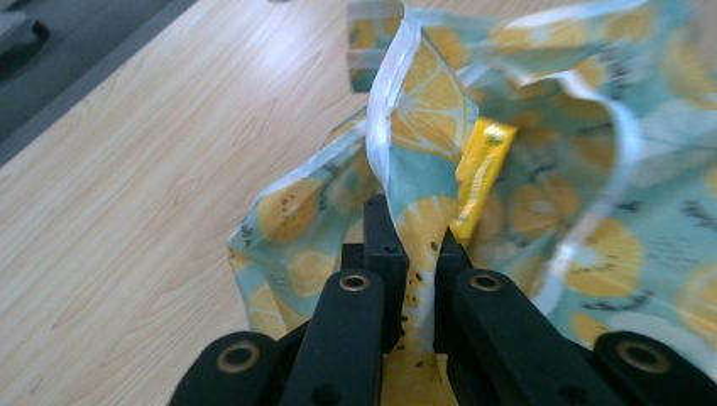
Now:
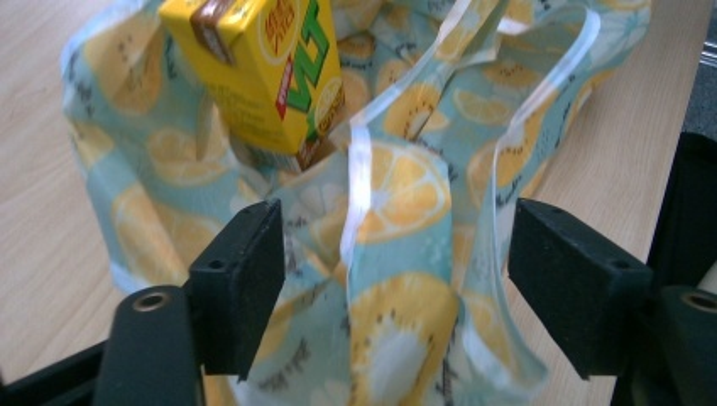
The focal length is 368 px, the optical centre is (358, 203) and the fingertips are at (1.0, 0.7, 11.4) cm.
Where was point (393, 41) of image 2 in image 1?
[528, 163]
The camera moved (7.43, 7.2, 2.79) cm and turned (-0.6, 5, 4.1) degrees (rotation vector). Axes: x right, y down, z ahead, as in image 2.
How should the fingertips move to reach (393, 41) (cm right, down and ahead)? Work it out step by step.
Match in image 1: (528, 163)
Lens distortion: small
With the camera's turn undone = (528, 163) rotated by (0.6, -5, -4.1) degrees = (487, 150)
Parallax in y = 150 - 41 = 109 px
Pixels from centre = 150 - 203 = -53 px
Depth = (focal length * move down - pixels from centre * move ahead) / parallax = (368 * 7.2 - (-53) * 2.79) / 109 = (2649.6 - (-147.87)) / 109 = 2797.47 / 109 = 25.7 cm
Right of the camera = (x - centre x) * depth / focal length = (393 - 358) * 25.7 / 368 = 2.4 cm
Down from the camera = (y - centre y) * depth / focal length = (41 - 203) * 25.7 / 368 = -11.3 cm
Offset = (right, down, depth) - fingertips = (2.4, -11.3, 25.7) - (1.0, 0.7, 11.4) = (1.4, -12.0, 14.3) cm
Between the fingers? no
